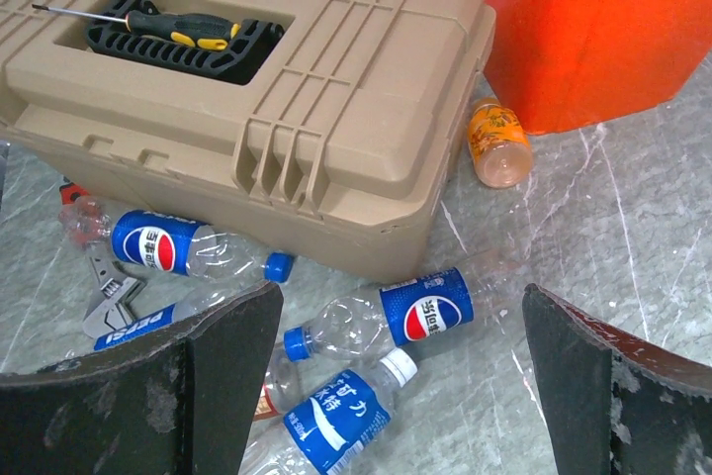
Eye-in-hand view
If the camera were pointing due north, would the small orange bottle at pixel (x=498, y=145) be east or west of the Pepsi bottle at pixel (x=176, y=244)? East.
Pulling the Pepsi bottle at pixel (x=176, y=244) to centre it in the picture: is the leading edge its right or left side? Right.
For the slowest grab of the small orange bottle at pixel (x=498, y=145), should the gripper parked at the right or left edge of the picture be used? Left.
